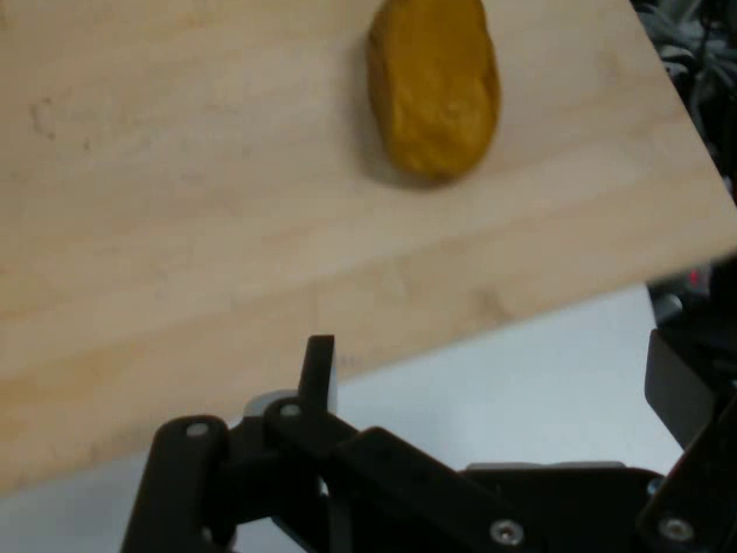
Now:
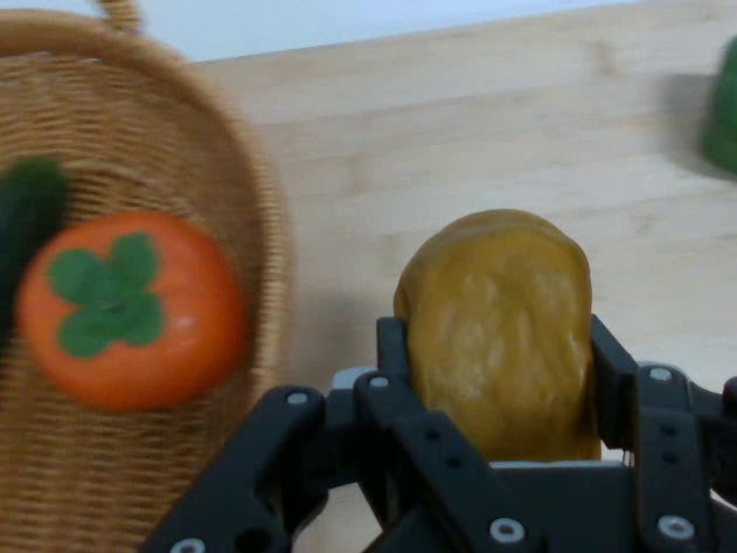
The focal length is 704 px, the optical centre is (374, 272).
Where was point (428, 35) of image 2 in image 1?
out of view
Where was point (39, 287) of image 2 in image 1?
out of view
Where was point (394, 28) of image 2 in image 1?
out of view
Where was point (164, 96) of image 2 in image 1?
out of view
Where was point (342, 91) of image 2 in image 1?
out of view
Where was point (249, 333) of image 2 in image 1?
out of view
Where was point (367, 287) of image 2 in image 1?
out of view
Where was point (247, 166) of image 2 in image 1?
out of view
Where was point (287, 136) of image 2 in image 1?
out of view
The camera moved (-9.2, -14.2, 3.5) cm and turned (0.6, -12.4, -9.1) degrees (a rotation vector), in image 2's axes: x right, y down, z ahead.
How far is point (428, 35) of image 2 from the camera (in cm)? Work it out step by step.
In image 1: out of view, so can't triangulate
Depth by eye: about 40.2 cm
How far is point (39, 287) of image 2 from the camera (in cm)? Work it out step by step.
In image 1: out of view, so can't triangulate
Depth by eye: about 28.9 cm
